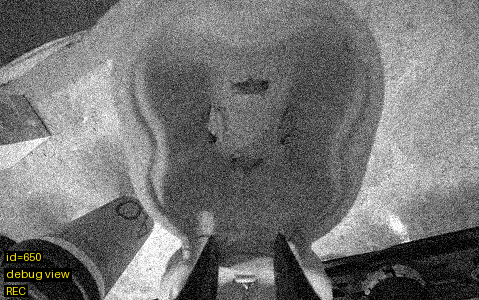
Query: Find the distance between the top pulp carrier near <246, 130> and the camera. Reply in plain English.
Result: Somewhere near 0.122 m.
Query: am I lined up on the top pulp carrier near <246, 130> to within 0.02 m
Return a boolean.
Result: false
